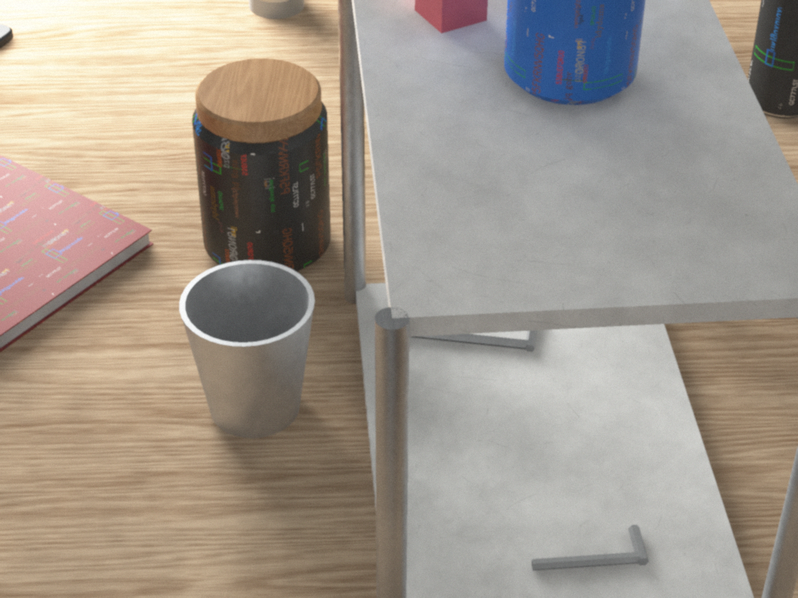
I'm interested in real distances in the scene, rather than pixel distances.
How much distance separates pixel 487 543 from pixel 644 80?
9.88 inches

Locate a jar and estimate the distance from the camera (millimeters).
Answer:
(263,163), 931 millimeters

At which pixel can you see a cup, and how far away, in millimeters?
(251, 371), 840 millimeters

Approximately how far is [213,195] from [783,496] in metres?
0.38

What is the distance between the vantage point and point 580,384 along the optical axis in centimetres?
90.4

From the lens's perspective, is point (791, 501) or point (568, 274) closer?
point (568, 274)

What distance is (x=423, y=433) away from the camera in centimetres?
87.2

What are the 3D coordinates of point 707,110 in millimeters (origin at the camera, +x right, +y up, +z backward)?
(145, 89, -730)

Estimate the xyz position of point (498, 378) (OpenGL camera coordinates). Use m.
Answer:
(0.058, -0.046, -0.908)

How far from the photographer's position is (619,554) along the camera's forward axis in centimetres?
79.7

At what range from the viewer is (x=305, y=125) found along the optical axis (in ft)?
3.06

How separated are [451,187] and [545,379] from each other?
0.832 feet

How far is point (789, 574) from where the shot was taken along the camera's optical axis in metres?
0.72

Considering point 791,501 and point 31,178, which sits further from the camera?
point 31,178

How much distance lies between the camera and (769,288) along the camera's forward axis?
2.060 feet

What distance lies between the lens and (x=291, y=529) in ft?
2.72

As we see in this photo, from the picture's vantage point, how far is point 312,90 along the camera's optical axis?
3.102 feet

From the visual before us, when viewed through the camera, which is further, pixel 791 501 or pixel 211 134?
pixel 211 134

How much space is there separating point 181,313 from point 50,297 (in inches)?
5.96
